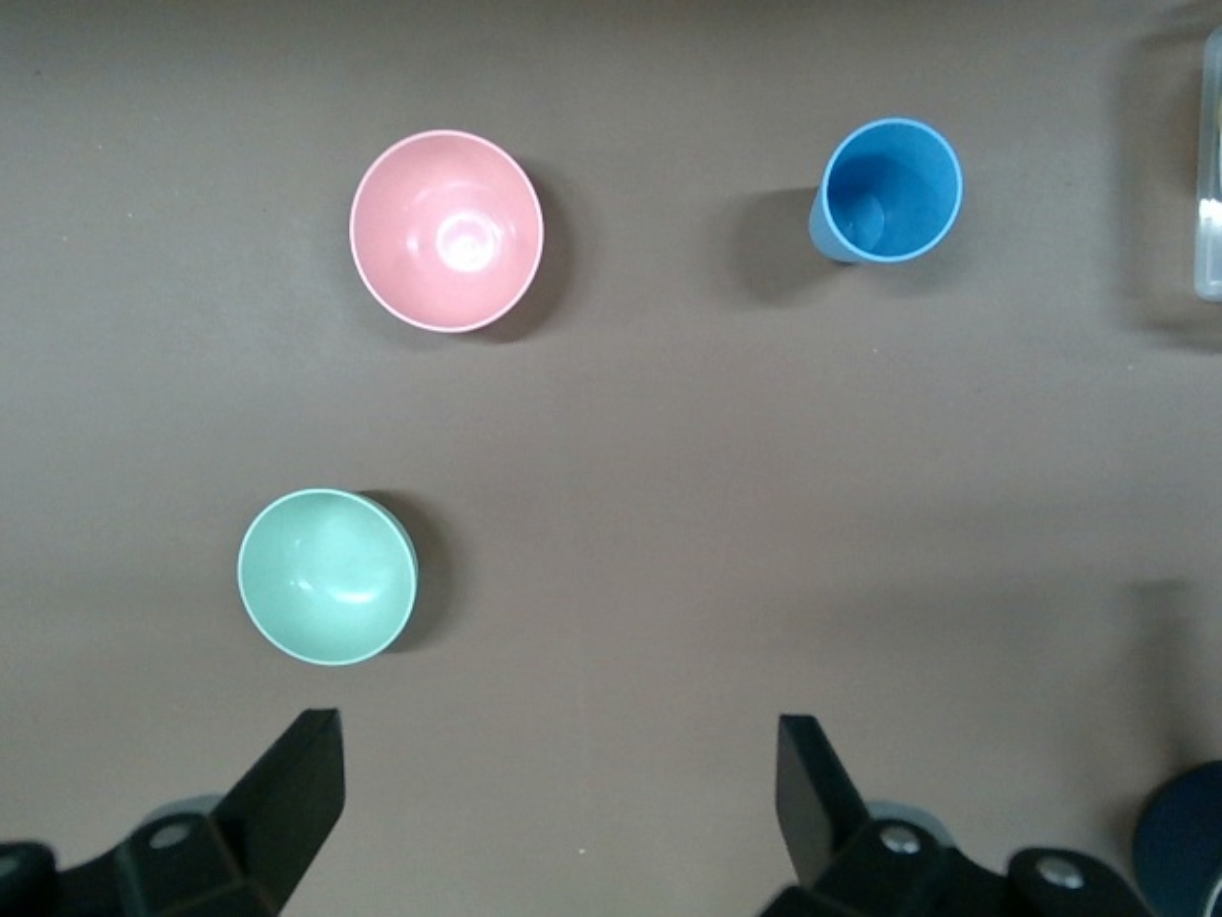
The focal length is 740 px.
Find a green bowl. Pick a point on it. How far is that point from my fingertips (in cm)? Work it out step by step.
Where the fingertips would meet: pixel (567, 730), depth ≈ 16.4 cm
Green bowl: pixel (329, 572), depth ≈ 59.3 cm
Forward = object depth - fingertip depth = 59.3 - 16.4 = 42.9 cm
Right of the fingertips ≈ -22.0 cm
Down from the fingertips ≈ 2.9 cm
Total distance = √(forward² + right² + down²) = √(42.9² + (-22.0)² + 2.9²) = 48.3 cm
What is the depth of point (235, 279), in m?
0.57
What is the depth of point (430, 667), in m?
0.60
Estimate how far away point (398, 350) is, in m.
0.57
